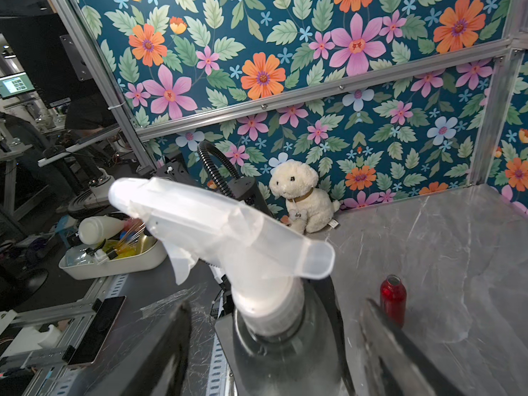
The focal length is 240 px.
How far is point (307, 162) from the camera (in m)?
0.770
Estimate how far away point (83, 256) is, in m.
0.784
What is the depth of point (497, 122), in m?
0.678
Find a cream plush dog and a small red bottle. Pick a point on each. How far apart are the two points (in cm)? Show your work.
Cream plush dog: pixel (293, 183), depth ≈ 71.1 cm
Small red bottle: pixel (392, 290), depth ≈ 45.6 cm
Difference across the image ≈ 24.4 cm
Depth difference = 71.1 - 45.6 = 25.5 cm
Distance = sqrt(difference across the image^2 + depth difference^2) = sqrt(24.4^2 + 25.5^2) = 35.3 cm
